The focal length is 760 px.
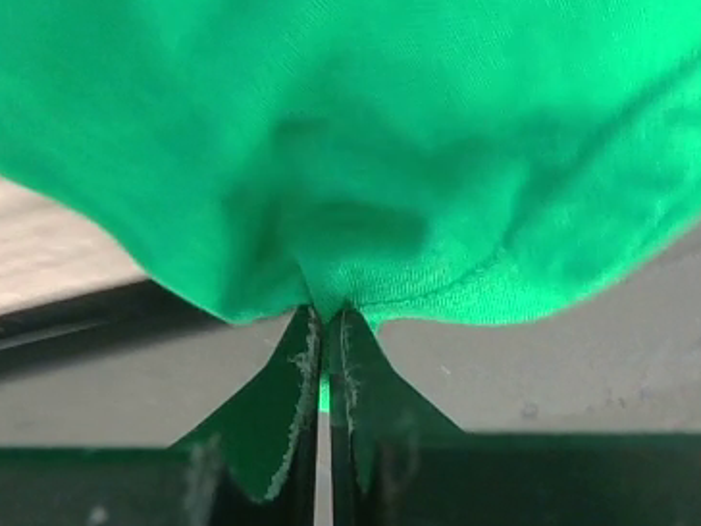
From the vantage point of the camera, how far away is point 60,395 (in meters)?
0.187

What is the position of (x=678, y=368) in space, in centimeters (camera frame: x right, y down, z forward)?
(9.4, 3.0, 21.7)

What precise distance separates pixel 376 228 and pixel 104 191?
0.186 feet

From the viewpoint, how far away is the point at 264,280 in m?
0.169

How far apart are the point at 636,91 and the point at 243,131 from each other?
83 millimetres

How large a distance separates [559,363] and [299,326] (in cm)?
9.9

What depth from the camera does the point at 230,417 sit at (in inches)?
3.63

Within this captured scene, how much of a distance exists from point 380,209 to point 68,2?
2.87 inches

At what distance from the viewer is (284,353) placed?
11.9 cm

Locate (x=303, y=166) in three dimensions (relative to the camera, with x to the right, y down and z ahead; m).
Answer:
(-0.010, -0.020, 0.157)

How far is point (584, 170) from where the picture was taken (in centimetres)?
16.6

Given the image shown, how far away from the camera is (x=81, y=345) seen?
0.588ft

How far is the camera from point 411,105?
0.153 m

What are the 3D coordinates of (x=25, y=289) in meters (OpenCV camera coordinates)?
(-0.072, 0.006, 0.167)

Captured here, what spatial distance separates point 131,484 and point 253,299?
0.459 ft

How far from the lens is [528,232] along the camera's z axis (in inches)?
6.74

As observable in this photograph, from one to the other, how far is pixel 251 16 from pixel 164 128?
2.8 cm

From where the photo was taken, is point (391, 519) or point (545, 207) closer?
point (391, 519)

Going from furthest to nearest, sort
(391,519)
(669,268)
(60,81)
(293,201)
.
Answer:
(669,268) > (293,201) > (60,81) > (391,519)

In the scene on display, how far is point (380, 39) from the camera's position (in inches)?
5.67

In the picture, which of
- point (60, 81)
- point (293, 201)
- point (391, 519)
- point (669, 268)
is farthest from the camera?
point (669, 268)

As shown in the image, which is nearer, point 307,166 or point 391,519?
point 391,519

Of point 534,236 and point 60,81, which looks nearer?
point 60,81
